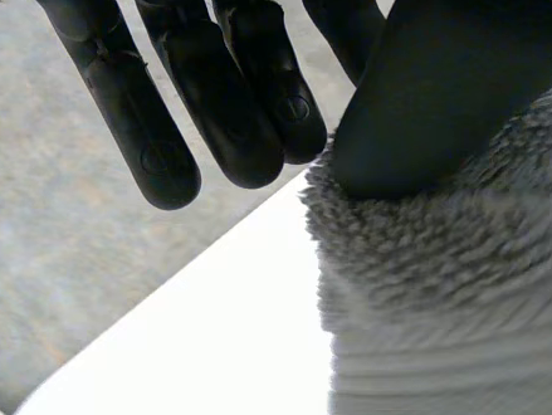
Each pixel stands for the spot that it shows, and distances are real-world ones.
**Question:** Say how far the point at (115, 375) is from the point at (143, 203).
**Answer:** 0.212m

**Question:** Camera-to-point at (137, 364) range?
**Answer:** 0.512m

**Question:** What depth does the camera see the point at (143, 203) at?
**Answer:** 0.638m

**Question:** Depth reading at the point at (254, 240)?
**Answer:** 0.585m

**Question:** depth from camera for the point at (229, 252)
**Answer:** 0.605m

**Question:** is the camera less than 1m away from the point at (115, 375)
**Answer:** yes

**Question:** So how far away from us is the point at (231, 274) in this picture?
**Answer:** 0.542m

